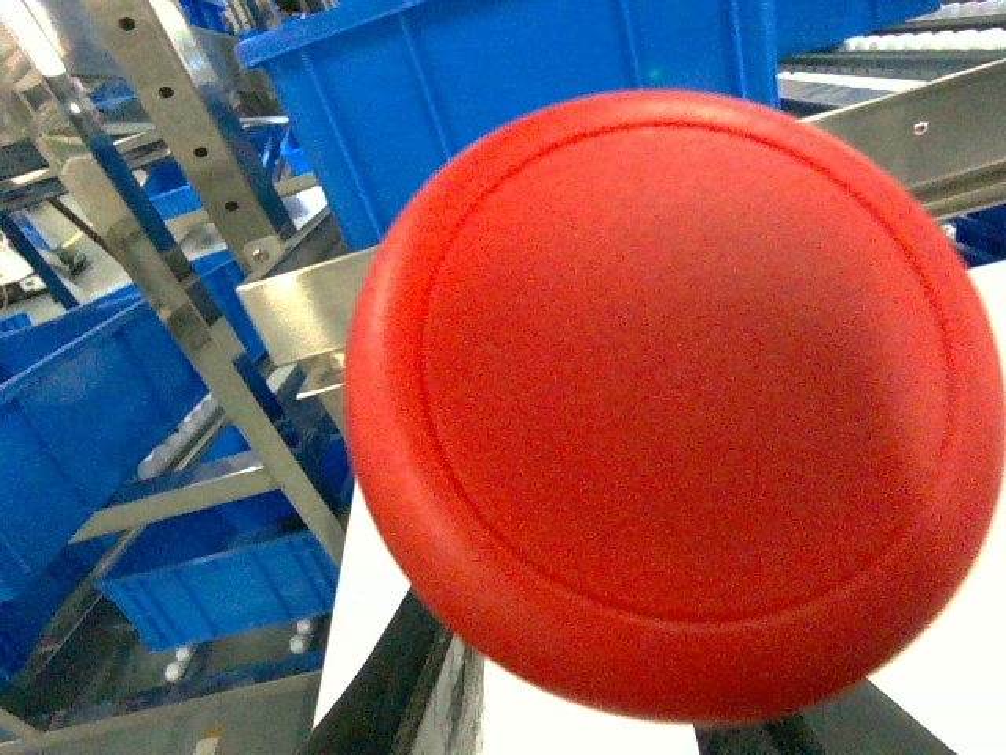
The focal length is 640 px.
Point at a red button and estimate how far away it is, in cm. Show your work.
Position in the image: (676, 401)
Edges: (675, 92), (675, 719)
Apparent size = 719 - 92 = 627 px
True size ≈ 6.5 cm
Distance = focal length × true size / apparent size = 640 × 6.5 / 627 = 6.6 cm
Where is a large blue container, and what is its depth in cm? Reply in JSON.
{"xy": [519, 81], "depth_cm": 41.2}
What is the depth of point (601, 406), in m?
0.062
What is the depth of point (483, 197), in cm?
6.9
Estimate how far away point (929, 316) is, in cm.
6.3
